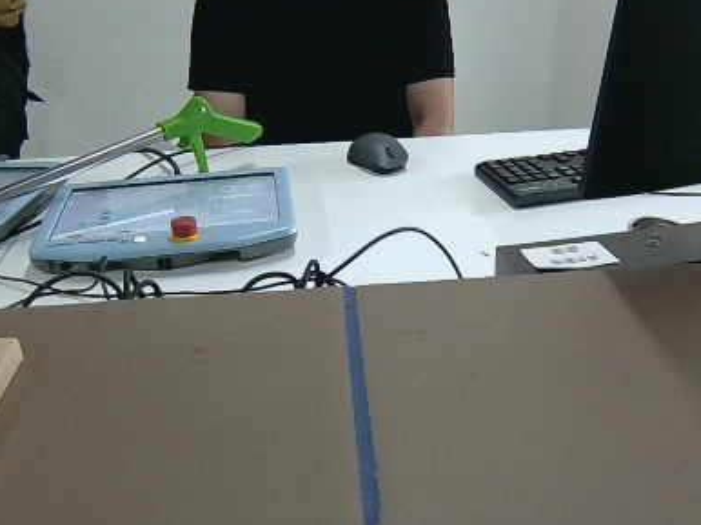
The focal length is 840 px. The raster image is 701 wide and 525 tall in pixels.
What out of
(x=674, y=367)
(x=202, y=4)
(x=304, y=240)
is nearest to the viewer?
(x=674, y=367)

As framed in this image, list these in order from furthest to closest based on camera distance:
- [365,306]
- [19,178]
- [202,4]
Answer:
[202,4], [19,178], [365,306]

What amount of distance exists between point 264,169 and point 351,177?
129 millimetres

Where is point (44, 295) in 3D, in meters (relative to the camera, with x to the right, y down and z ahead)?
(-0.321, 0.035, 0.889)

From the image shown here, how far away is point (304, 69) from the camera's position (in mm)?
1500

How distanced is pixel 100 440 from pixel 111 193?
62.7 centimetres

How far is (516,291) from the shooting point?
64.9 cm

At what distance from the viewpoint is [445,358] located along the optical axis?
569 mm

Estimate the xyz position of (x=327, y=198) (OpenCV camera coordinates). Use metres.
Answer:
(-0.030, -0.083, 1.108)

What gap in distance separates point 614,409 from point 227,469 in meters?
0.237

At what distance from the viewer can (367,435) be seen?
49.7 centimetres

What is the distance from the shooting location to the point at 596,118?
2.258 feet

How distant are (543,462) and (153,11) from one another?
2.198 m

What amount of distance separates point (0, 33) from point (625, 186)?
1.344m

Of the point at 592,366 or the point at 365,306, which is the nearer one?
the point at 592,366

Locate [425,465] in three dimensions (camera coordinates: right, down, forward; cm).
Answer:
(4.3, 11.5, 47.0)

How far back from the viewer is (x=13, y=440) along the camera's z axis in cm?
50.6

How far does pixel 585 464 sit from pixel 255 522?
18.6cm

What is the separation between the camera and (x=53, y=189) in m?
1.104

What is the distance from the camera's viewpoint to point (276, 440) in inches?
19.54

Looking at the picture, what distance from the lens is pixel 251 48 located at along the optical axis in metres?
1.494
